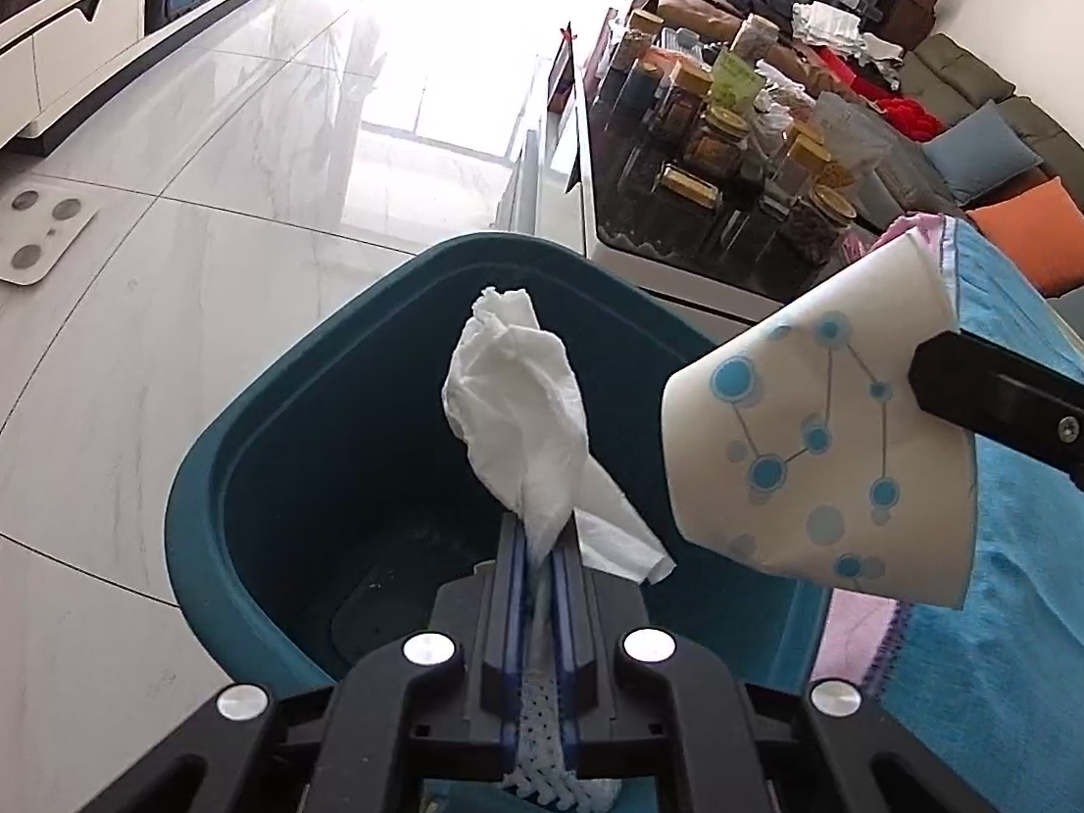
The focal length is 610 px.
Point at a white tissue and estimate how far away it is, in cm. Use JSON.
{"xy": [509, 394], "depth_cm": 12.6}
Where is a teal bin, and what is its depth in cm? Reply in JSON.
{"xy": [323, 509], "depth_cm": 21.6}
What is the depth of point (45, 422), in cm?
69.7
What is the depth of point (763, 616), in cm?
19.1
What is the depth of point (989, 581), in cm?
13.6
